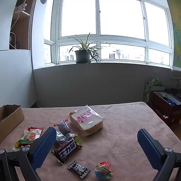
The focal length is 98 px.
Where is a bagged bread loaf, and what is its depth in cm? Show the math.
Location: (86, 121)
Opposite edges: (74, 126), (100, 114)
Size in pixels = √((100 - 74)² + (126 - 114)²) = 29 px
Actual size ≈ 9.6 cm
Distance = focal length · actual size / size in pixels = 98 · 9.6 / 29 = 32.4 cm
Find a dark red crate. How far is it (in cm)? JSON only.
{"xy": [165, 105], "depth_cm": 61.7}
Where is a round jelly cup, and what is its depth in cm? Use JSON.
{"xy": [103, 170], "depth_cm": 16.5}
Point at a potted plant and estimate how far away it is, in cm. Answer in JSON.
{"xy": [82, 54], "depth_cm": 77.6}
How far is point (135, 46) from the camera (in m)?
1.449
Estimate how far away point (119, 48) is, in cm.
146.2
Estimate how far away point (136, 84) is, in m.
0.909
